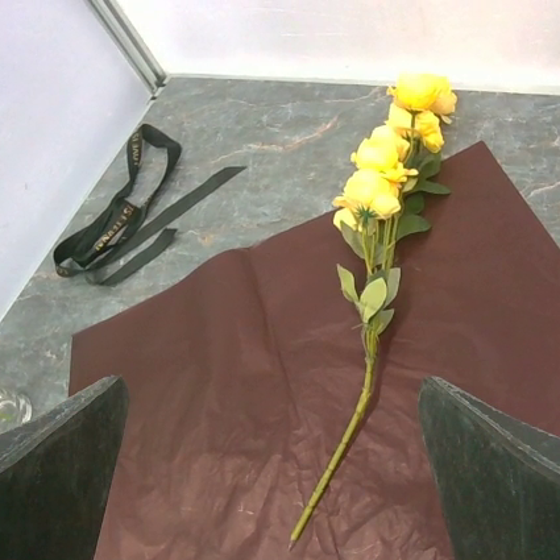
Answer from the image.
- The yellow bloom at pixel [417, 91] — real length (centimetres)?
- around 5.0 centimetres
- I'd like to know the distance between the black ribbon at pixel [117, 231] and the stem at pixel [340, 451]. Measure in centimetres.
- Somewhere around 43.5 centimetres.
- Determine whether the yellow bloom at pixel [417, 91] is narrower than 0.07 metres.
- Yes.
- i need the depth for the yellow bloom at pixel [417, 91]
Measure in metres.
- It's roughly 0.506 metres from the lens.
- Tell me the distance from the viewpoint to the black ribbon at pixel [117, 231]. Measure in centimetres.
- Roughly 69.1 centimetres.
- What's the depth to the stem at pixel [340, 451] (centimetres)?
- About 43.9 centimetres.
